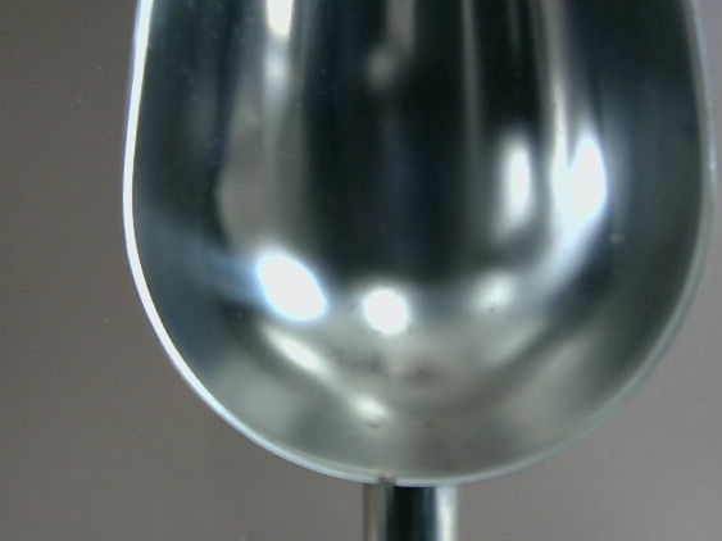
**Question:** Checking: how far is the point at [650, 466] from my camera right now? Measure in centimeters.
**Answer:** It's about 33.8 cm away.

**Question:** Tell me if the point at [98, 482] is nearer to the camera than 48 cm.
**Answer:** yes

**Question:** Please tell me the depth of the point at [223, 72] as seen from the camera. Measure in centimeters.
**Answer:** That's 15.0 cm.

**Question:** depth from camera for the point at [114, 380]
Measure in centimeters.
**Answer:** About 29.3 cm.

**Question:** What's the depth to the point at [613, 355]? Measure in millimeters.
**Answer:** The depth is 147 mm.

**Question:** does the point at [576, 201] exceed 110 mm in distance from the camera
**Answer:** yes

